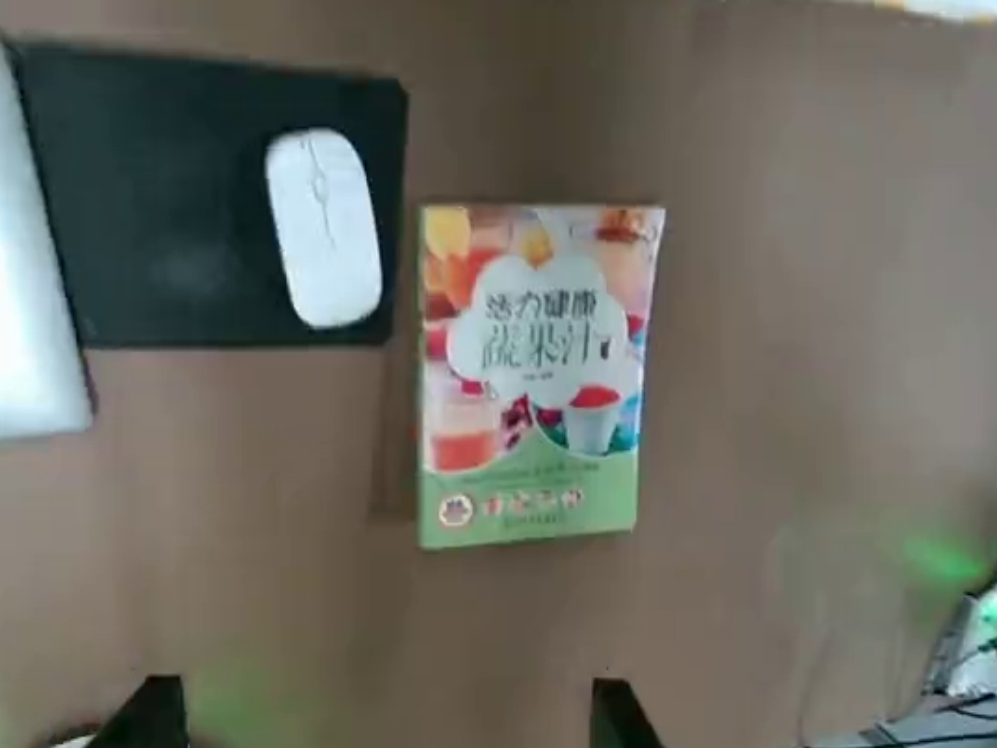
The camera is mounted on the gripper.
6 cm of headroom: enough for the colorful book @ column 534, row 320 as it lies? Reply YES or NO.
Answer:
YES
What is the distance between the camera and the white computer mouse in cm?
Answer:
41.5
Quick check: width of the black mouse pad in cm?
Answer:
20.0
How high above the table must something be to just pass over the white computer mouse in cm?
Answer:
2.7
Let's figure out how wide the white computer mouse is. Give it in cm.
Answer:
5.8
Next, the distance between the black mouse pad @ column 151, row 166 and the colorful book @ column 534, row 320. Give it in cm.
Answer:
25.9
